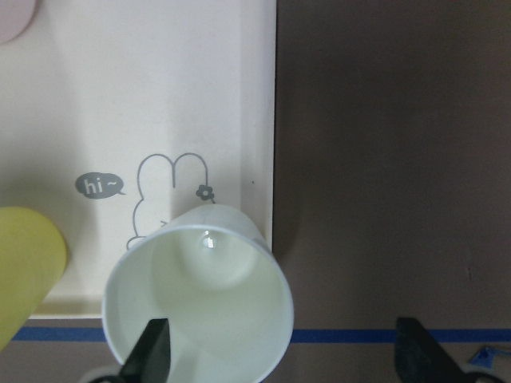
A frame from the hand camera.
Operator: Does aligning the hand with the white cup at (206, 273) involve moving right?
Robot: No.
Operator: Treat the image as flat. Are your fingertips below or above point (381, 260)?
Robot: Below.
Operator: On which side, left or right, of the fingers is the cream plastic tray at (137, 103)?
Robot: Left.
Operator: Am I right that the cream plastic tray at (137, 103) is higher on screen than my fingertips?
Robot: Yes.
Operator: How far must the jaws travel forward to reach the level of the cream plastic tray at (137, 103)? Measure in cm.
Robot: 6.5 cm.
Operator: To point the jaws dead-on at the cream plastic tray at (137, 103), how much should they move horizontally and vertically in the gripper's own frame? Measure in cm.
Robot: 8.2 cm to the left; 10.3 cm up.
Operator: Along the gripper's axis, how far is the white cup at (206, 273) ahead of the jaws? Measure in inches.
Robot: 3.0 in.
